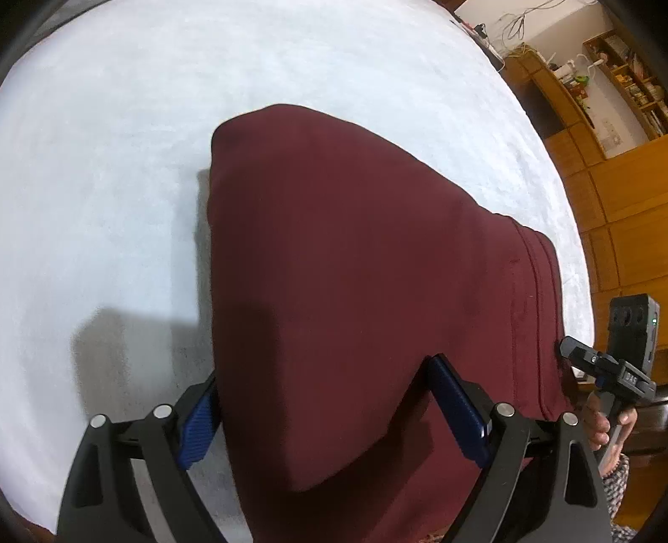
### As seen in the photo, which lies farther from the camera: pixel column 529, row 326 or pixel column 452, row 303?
Pixel column 529, row 326

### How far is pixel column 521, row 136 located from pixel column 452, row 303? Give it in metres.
0.609 m

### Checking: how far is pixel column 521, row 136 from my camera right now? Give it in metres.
0.439 m

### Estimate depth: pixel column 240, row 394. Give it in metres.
0.082 m

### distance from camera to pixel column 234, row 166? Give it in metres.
0.104 m

